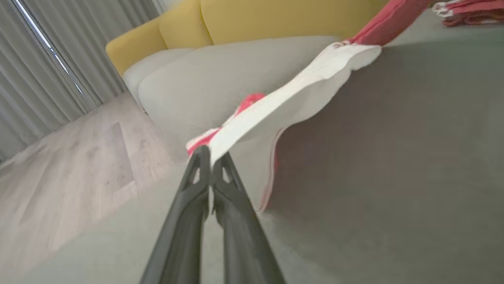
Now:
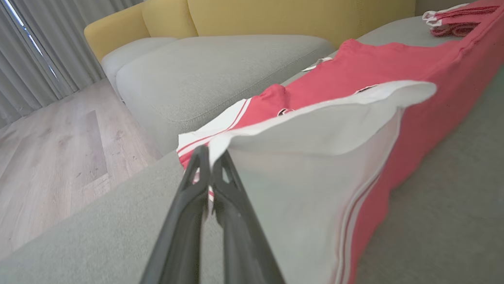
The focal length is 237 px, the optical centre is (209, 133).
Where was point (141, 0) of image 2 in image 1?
[157, 14]
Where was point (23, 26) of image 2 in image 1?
[49, 47]
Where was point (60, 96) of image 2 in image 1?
[86, 110]
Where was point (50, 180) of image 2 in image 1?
[81, 189]
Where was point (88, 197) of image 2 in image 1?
[117, 204]
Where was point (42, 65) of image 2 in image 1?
[68, 83]
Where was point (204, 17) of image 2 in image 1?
[218, 25]
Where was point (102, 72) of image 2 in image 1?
[124, 86]
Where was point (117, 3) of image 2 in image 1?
[134, 19]
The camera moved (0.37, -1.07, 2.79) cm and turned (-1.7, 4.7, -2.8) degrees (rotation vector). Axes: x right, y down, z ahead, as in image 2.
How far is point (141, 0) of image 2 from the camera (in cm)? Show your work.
Match in image 1: (157, 14)
Lens distortion: small
Corrected for the turn = (157, 14) rotated by (1.7, -4.7, 2.8) degrees = (142, -1)
Disparity in x = 142 − 141 = 1 px, too small to triangulate
Depth by eye ≈ 317.5 cm
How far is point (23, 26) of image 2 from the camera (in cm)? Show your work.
Match in image 1: (49, 47)
Lens distortion: too large to triangulate
Depth by eye ≈ 271.0 cm
